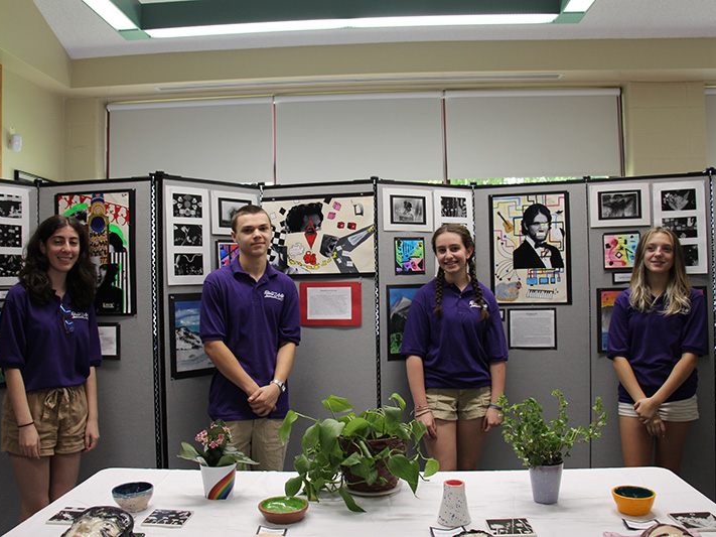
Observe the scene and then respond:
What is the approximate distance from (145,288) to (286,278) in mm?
769

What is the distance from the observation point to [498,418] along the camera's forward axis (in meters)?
2.60

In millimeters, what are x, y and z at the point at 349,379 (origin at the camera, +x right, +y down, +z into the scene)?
(-47, 626, 3002)

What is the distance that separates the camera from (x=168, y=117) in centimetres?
472

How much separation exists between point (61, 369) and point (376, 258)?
1.66 m

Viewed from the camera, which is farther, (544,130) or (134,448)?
(544,130)

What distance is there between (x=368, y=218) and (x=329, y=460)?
178 centimetres

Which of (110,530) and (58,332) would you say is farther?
(58,332)

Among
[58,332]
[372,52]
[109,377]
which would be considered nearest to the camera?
[58,332]

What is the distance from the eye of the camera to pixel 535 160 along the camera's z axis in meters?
4.58

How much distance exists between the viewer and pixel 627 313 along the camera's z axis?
279 centimetres

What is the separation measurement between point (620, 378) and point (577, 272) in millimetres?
671

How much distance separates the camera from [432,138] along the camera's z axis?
4.59 metres

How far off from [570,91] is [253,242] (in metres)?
3.38

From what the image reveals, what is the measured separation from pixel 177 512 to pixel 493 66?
3998mm

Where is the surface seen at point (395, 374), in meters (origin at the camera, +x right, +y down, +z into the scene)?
(0.21, 0.60, 3.01)

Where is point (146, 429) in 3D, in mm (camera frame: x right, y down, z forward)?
(-1107, 843, 2759)

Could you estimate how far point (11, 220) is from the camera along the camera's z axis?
2.76 meters

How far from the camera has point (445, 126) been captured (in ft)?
15.0

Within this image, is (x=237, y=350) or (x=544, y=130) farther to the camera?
(x=544, y=130)

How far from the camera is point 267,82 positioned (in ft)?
14.5

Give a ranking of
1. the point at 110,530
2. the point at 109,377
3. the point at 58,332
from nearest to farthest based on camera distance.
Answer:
1. the point at 110,530
2. the point at 58,332
3. the point at 109,377

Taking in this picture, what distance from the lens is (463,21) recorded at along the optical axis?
2046 millimetres
